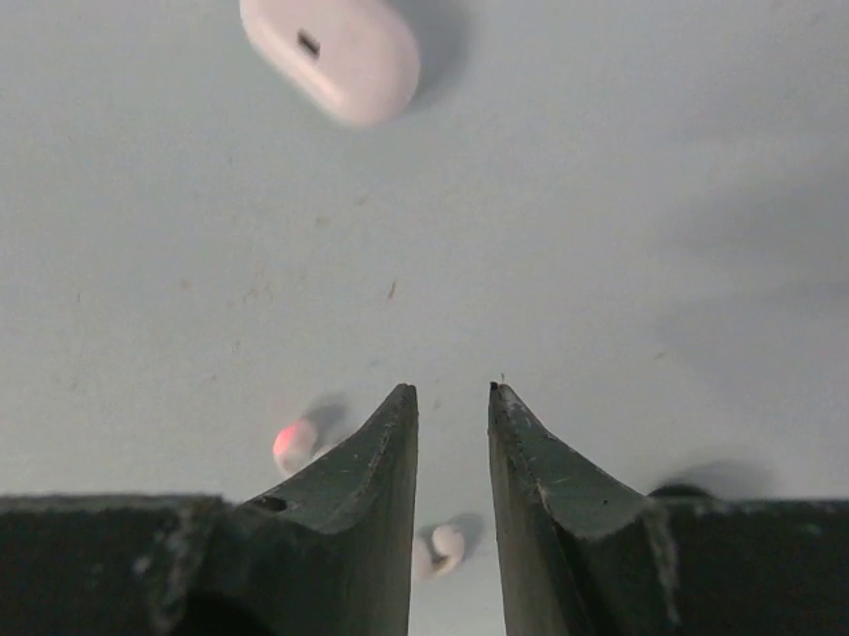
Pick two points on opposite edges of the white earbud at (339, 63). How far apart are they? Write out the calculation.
Real span ≈ 5.0 cm
Endpoints: (271, 63), (419, 63)
Span in the image = 419 - 271 = 148 px
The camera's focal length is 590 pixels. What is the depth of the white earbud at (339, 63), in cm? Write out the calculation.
Depth = focal length × real span / span in the image = 590 × 5.0 / 148 = 19.9 cm
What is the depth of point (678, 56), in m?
0.205
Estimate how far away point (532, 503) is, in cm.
7.6
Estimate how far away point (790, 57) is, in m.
0.203
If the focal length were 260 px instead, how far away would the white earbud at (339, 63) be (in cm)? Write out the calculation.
Depth = focal length × real span / span in the image = 260 × 5.0 / 148 = 8.8 cm
